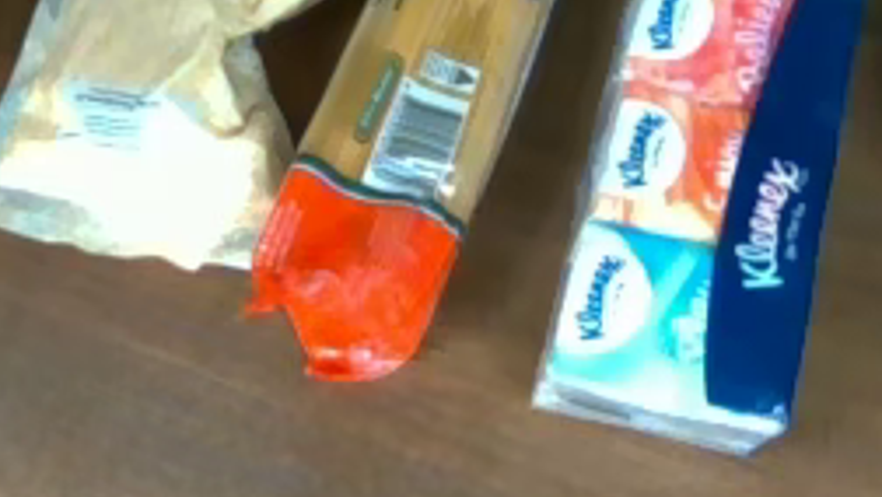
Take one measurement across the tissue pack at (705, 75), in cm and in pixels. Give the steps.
Real size ≈ 7.3 cm
Edge pixels: (618, 55), (844, 107)
Apparent size = √((844 − 618)² + (107 − 55)²) = 232 px
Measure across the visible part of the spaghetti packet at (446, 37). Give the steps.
Real size ≈ 6.7 cm
Edge pixels: (365, 5), (531, 71)
Apparent size = √((531 − 365)² + (71 − 5)²) = 179 px
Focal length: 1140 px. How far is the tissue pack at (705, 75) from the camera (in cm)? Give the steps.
Depth = focal length × real size / apparent size = 1140 × 7.3 / 232 = 35.9 cm
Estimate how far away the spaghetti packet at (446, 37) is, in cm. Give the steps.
Depth = focal length × real size / apparent size = 1140 × 6.7 / 179 = 42.7 cm
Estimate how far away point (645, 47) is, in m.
0.383
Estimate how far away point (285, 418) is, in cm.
41.6
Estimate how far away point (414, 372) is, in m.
0.415
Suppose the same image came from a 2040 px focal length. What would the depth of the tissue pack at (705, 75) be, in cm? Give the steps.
Depth = focal length × real size / apparent size = 2040 × 7.3 / 232 = 64.2 cm
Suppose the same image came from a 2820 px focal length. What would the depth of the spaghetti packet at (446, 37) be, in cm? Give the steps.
Depth = focal length × real size / apparent size = 2820 × 6.7 / 179 = 105.6 cm
